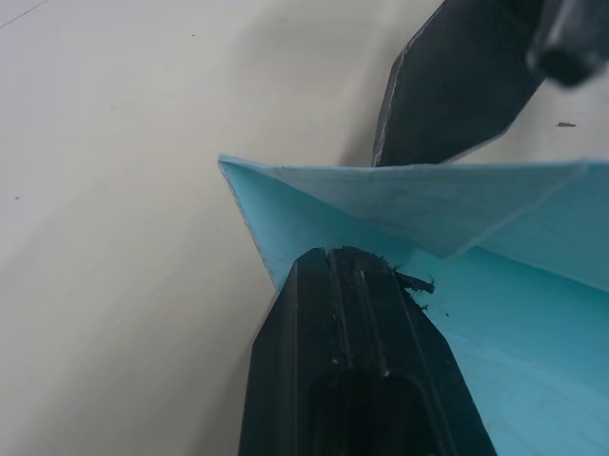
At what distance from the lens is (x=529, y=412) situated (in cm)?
9.6

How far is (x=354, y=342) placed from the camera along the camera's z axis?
5.9 centimetres

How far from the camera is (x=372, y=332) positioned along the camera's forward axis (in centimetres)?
6.0

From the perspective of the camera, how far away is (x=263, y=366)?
6.3cm

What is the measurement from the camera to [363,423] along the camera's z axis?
2.25 inches

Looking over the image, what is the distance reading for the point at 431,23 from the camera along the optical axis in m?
0.091

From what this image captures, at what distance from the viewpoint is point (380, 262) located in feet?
0.252

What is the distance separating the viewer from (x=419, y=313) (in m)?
0.068

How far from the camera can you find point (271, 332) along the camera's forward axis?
0.220 feet
